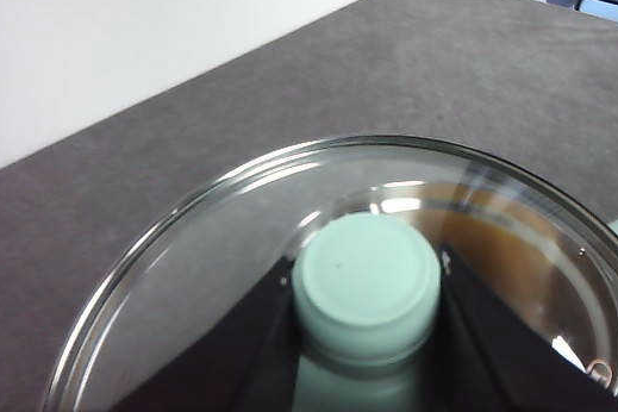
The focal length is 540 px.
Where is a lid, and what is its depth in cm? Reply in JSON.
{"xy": [553, 261], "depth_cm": 16.7}
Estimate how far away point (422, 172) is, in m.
0.19
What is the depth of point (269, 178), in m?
0.19
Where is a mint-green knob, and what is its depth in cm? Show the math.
Position in the image: (367, 273)
Endpoints: (366, 213), (366, 366)
Size in the image = 366 - 213 = 153 px
Actual size ≈ 2.9 cm
Distance = focal length * actual size / size in the image = 540 * 2.9 / 153 = 10.2 cm
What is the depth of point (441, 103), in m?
0.62
